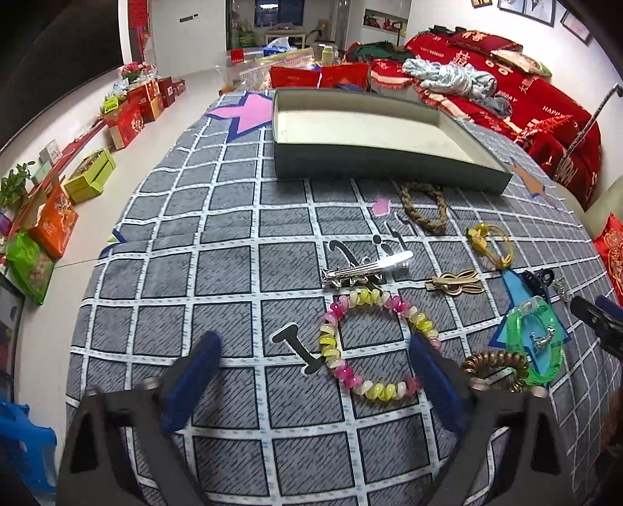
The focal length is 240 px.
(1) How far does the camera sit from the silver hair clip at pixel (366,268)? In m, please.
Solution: 0.148
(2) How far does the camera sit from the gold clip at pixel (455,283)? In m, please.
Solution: 0.149
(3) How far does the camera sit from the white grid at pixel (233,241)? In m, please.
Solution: 0.159
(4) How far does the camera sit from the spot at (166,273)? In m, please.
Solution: 0.141
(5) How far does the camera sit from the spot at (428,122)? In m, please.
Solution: 0.335
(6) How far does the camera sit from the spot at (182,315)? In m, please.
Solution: 0.127
